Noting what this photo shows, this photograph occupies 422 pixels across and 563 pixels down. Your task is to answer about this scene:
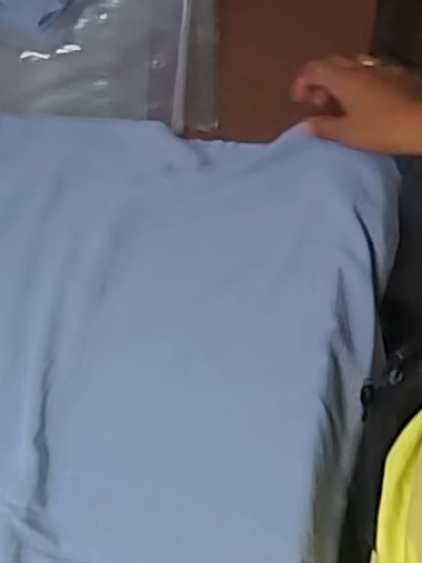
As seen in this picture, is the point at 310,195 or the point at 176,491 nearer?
the point at 176,491

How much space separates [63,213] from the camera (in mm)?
574

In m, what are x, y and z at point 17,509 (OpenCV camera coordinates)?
(-0.132, 0.153, 0.463)

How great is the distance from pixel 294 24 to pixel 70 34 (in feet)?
0.840

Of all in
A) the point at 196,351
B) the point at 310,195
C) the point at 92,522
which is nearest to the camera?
the point at 92,522

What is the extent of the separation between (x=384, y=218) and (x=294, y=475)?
238mm

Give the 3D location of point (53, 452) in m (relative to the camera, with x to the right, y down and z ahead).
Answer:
(-0.113, 0.122, 0.485)

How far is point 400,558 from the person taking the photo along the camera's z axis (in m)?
0.352

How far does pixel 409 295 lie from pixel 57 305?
56.9cm

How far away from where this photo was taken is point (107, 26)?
678mm

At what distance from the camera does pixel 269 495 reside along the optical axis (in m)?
0.480

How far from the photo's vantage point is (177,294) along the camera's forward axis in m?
0.539

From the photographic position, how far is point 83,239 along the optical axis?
561 mm

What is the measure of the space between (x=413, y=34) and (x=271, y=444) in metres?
1.274

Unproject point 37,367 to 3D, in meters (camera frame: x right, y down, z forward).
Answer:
(-0.135, 0.065, 0.515)

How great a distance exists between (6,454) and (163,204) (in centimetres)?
23.5

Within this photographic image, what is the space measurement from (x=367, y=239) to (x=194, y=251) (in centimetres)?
14.7

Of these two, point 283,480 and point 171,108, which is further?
point 171,108

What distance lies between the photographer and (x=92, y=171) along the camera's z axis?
591mm

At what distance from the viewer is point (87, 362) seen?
1.688 ft

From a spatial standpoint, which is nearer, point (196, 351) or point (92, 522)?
point (92, 522)

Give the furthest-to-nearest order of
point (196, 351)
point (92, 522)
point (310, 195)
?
1. point (310, 195)
2. point (196, 351)
3. point (92, 522)

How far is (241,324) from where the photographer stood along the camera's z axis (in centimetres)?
52.9
